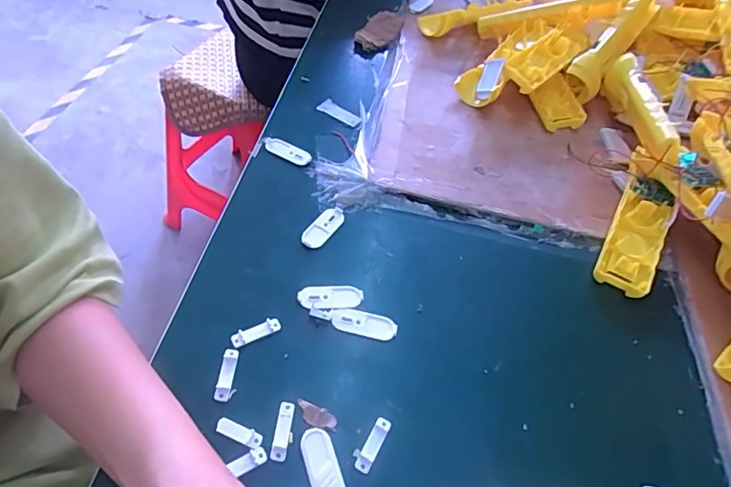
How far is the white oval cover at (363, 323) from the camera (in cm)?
38.7
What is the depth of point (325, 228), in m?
0.44
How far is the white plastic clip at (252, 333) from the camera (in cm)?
37.4
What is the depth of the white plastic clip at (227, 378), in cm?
35.1
